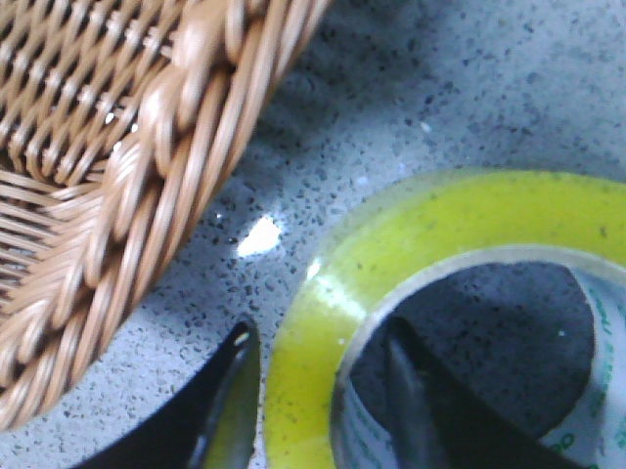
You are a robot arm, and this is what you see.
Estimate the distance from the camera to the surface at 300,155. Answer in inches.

5.9

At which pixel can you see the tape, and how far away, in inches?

322,392, 4.0 inches

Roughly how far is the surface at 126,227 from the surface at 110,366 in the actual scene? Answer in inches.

3.7

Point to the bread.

Not in frame.

